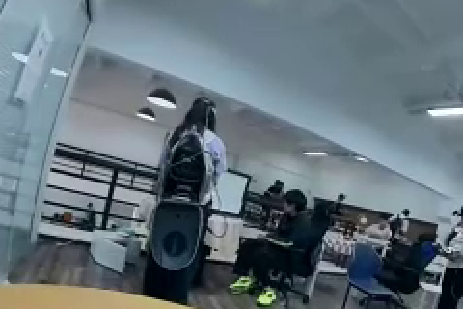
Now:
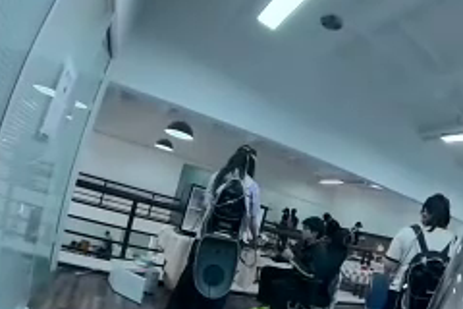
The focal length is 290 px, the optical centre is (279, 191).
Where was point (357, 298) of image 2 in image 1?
[340, 268]
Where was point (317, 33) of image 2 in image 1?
out of view
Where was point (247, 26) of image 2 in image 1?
out of view
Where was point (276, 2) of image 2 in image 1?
out of view
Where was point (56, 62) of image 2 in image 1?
[30, 26]
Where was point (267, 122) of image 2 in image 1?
[252, 90]
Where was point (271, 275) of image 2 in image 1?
[252, 245]
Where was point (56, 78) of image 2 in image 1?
[30, 42]
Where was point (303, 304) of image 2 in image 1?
[286, 273]
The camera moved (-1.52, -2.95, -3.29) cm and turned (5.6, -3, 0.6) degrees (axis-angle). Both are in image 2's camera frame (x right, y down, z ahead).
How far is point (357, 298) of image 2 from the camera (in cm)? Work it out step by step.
Same point in image 1: (340, 268)
Lens distortion: too large to triangulate
Estimated depth ≈ 440.8 cm
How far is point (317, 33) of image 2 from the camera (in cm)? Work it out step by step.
Same point in image 1: out of view, so can't triangulate
Estimated depth ≈ 364.3 cm
